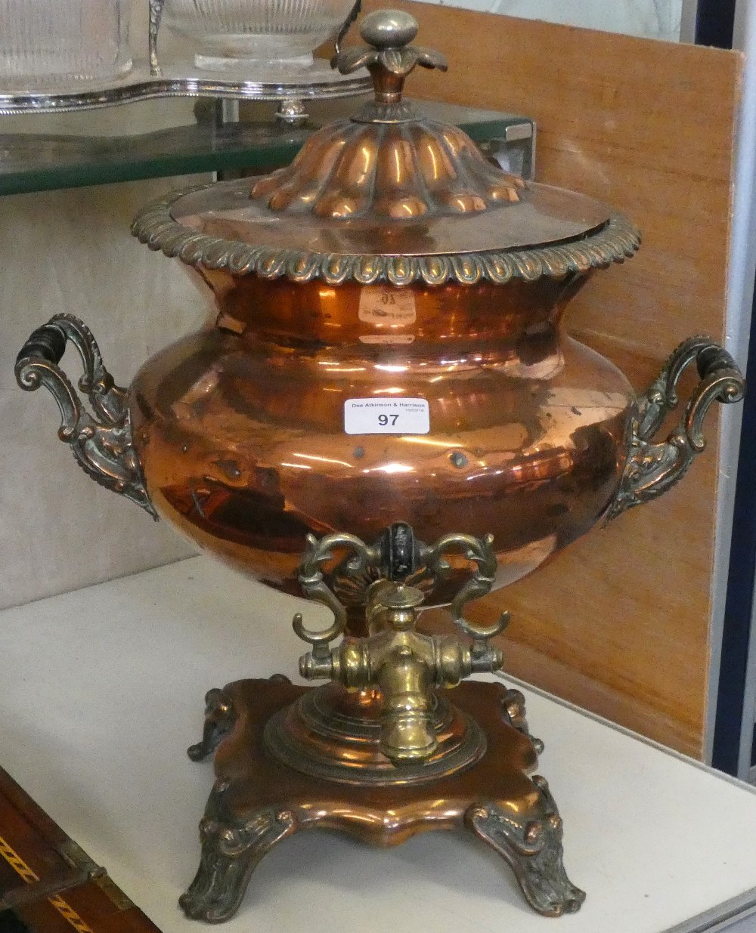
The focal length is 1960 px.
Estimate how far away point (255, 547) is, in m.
0.99
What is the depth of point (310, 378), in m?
0.98
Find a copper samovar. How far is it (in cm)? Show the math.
Position in the image: (382, 461)
Endpoints: (375, 840), (395, 10)
Size in pixels = √((395 − 375)² + (840 − 10)²) = 830 px
Physical size ≈ 42.0 cm
Depth = focal length × physical size / size in pixels = 1960 × 42.0 / 830 = 99.2 cm
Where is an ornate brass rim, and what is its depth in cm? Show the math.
Position in the image: (378, 267)
Endpoints: (131, 230), (624, 259)
Size in pixels = √((624 − 131)² + (259 − 230)²) = 494 px
Physical size ≈ 23.8 cm
Depth = focal length × physical size / size in pixels = 1960 × 23.8 / 494 = 94.4 cm
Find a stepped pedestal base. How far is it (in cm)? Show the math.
Position in the image: (370, 805)
Endpoints: (211, 794), (556, 805)
Size in pixels = √((556 − 211)² + (805 − 794)²) = 345 px
Physical size ≈ 18.3 cm
Depth = focal length × physical size / size in pixels = 1960 × 18.3 / 345 = 104.0 cm
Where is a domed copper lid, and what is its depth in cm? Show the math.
Position in the image: (387, 201)
Endpoints: (152, 205), (633, 227)
Size in pixels = √((633 − 152)² + (227 − 205)²) = 482 px
Physical size ≈ 24.4 cm
Depth = focal length × physical size / size in pixels = 1960 × 24.4 / 482 = 99.2 cm
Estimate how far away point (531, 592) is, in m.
1.30
